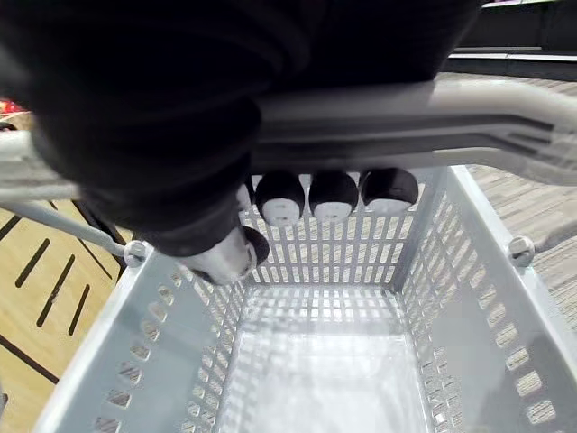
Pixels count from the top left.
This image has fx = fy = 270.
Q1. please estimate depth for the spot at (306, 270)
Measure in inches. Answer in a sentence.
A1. The camera sees the spot at (306, 270) at a depth of 14.4 in.

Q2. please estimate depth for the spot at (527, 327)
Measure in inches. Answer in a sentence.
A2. The camera sees the spot at (527, 327) at a depth of 5.3 in.

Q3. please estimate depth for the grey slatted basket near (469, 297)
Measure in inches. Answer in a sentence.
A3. The camera sees the grey slatted basket near (469, 297) at a depth of 7.5 in.

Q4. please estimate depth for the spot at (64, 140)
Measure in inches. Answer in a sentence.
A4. The camera sees the spot at (64, 140) at a depth of 1.8 in.

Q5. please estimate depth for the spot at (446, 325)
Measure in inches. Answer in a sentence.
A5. The camera sees the spot at (446, 325) at a depth of 9.1 in.

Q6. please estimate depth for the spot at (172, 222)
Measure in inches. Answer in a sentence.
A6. The camera sees the spot at (172, 222) at a depth of 2.4 in.

